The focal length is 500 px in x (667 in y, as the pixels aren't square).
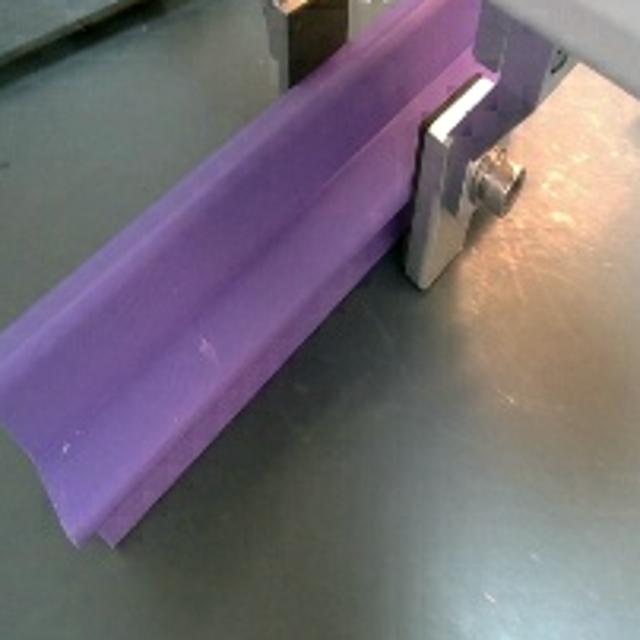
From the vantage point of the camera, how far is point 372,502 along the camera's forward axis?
115mm

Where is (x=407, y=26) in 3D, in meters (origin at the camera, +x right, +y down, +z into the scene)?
(0.027, -0.068, 0.149)

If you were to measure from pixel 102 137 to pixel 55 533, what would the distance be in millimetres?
103

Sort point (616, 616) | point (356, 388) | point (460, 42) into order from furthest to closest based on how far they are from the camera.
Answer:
point (460, 42)
point (356, 388)
point (616, 616)

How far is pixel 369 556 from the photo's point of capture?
11.0 cm

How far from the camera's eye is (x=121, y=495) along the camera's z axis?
110mm

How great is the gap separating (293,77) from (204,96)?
47 mm

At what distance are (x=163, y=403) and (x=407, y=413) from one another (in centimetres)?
5.8

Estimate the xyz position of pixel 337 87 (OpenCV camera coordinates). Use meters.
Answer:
(0.005, -0.050, 0.139)

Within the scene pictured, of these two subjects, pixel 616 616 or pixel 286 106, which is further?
pixel 286 106

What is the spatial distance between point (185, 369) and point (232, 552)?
0.110ft

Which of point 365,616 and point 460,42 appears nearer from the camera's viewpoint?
point 365,616

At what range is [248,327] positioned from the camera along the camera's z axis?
0.123 meters

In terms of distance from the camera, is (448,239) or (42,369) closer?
(42,369)

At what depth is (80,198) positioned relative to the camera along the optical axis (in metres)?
0.162

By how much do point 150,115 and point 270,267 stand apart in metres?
0.079

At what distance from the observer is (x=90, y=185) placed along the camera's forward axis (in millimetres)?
164

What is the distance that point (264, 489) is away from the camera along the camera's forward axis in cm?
11.8

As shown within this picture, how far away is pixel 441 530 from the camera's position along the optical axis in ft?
0.365

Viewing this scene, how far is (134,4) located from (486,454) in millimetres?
193

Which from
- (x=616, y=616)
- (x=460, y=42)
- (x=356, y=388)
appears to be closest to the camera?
(x=616, y=616)

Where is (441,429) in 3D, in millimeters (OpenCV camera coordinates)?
(30, 20, 121)

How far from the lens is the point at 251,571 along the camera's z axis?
11.1cm
